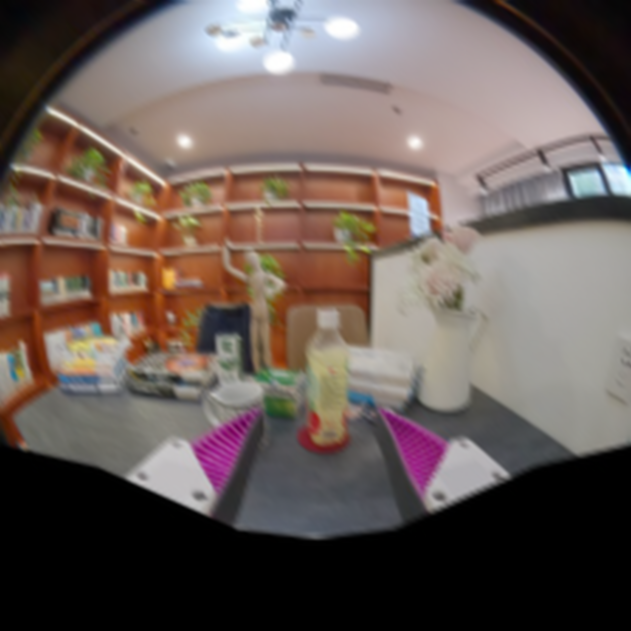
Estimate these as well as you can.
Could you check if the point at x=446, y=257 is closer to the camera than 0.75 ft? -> No
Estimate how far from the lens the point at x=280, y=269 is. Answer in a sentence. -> The z-distance from the camera to the point at x=280, y=269 is 8 ft.
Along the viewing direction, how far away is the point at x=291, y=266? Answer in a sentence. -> Seen from the camera, the point at x=291, y=266 lies at a depth of 8 ft.
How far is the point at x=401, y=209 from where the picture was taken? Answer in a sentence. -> From the lens, the point at x=401, y=209 is about 8 ft away.
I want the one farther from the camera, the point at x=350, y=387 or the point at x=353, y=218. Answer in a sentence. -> Checking the point at x=350, y=387 against the point at x=353, y=218, the farther from the camera turns out to be the point at x=353, y=218.
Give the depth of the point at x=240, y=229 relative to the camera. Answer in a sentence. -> Relative to the camera, the point at x=240, y=229 sits at a depth of 8 ft.
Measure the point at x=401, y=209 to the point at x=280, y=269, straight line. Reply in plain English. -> Straight-line distance, the point at x=401, y=209 to the point at x=280, y=269: 5 ft.
